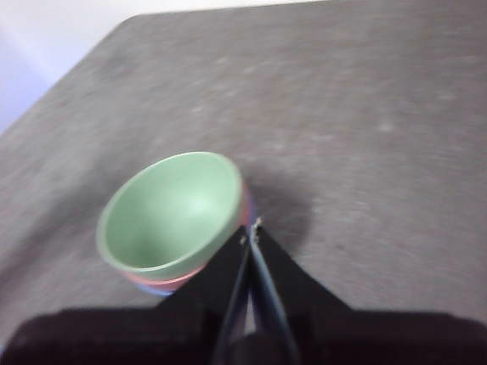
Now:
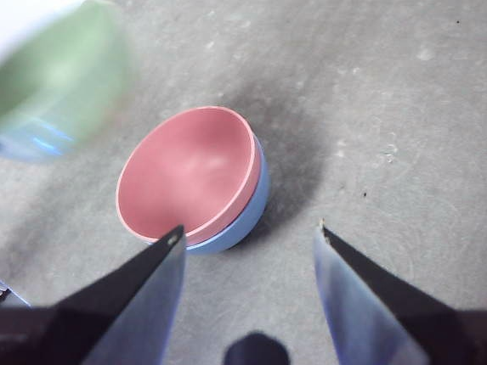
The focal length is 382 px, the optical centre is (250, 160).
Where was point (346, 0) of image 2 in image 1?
[318, 78]
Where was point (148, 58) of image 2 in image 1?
[136, 119]
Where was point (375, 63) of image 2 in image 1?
[345, 132]
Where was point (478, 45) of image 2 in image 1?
[430, 121]
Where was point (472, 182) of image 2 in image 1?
[432, 237]
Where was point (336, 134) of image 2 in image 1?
[313, 192]
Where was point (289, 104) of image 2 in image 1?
[270, 164]
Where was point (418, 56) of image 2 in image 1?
[381, 128]
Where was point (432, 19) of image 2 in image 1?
[391, 98]
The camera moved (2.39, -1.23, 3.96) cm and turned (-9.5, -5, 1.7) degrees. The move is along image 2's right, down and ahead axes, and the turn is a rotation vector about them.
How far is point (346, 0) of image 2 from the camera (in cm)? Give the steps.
Same point in image 1: (318, 78)
Lens distortion: small
With the camera's turn undone = (318, 78) rotated by (9.5, 5, -1.7) degrees = (354, 3)
Disparity in x = 354 - 346 = 8 px, too small to triangulate
Depth ≈ 53.6 cm
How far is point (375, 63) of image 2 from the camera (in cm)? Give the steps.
Same point in image 1: (345, 132)
Lens distortion: small
With the camera's turn undone = (345, 132) rotated by (9.5, 5, -1.7) degrees = (383, 62)
Disparity in x = 383 - 375 = 8 px, too small to triangulate
Depth ≈ 45.5 cm
